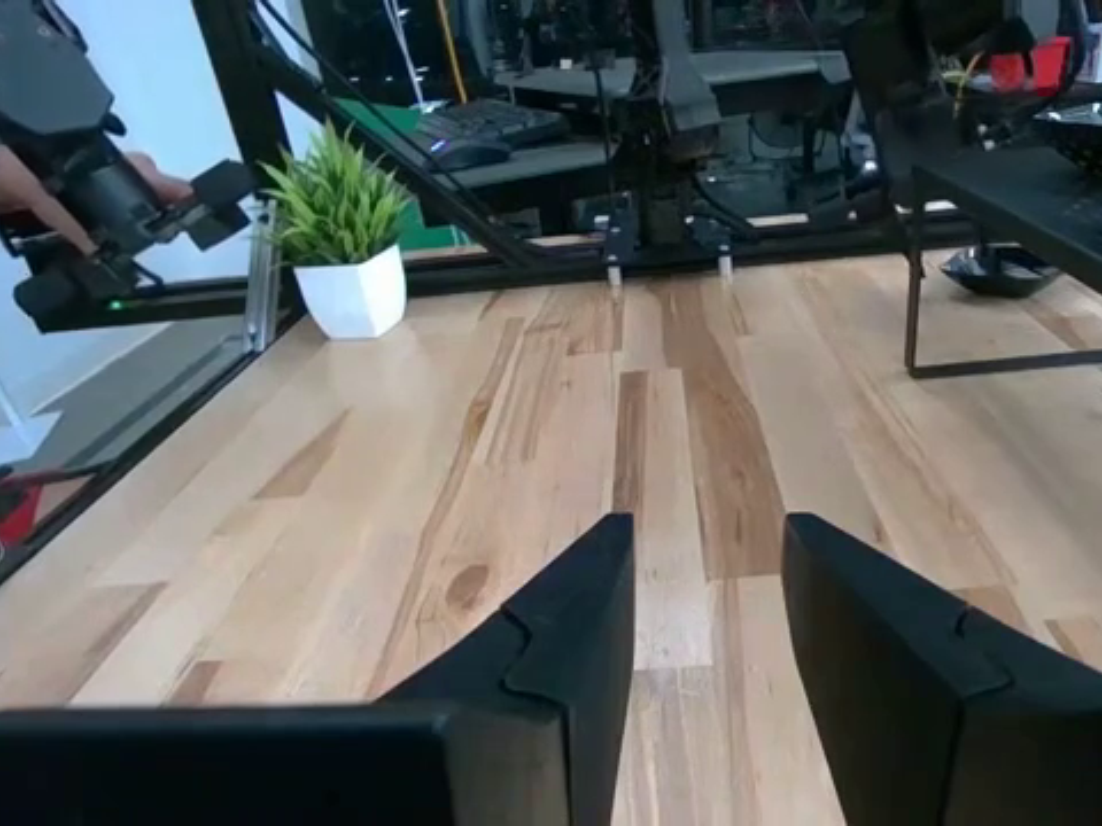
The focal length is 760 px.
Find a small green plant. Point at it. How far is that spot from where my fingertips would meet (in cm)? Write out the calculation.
Where the fingertips would meet: pixel (728, 551), depth ~ 10.9 cm
Small green plant: pixel (345, 203), depth ~ 58.3 cm
Forward = object depth - fingertip depth = 58.3 - 10.9 = 47.4 cm
Right of the fingertips ~ -25.1 cm
Down from the fingertips ~ -19.0 cm
Total distance = sqrt(forward**2 + right**2 + down**2) = sqrt(47.4**2 + (-25.1)**2 + (-19.0)**2) = 56.9 cm
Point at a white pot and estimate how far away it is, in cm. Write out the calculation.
Pixel: (354, 297)
Edge pixels: (308, 308), (405, 287)
Apparent span = sqrt((405 - 308)**2 + (308 - 287)**2) = 99 px
Real span ~ 8.1 cm
Distance = focal length * real span / apparent span = 760 * 8.1 / 99 = 62.2 cm
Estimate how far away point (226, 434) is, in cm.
51.0
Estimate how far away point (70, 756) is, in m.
0.04
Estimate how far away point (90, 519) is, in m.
0.43
